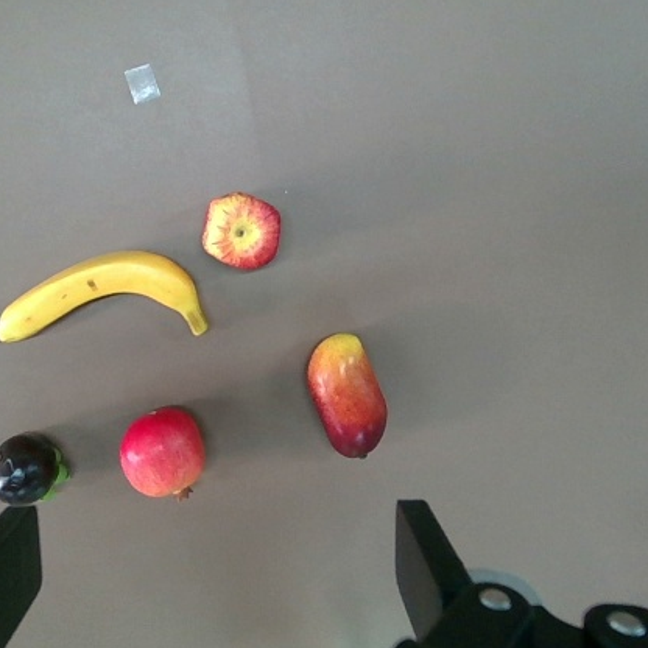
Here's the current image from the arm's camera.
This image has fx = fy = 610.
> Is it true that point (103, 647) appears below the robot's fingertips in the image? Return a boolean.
true
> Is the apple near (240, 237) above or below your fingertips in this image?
above
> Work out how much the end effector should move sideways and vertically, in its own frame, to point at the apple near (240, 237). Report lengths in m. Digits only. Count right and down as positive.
(-0.007, -0.073)
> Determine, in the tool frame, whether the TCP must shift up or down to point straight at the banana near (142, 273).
up
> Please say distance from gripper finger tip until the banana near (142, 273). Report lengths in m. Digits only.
0.389
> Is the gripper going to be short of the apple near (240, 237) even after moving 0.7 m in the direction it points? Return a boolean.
false
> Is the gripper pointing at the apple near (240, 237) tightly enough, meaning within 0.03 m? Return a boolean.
false
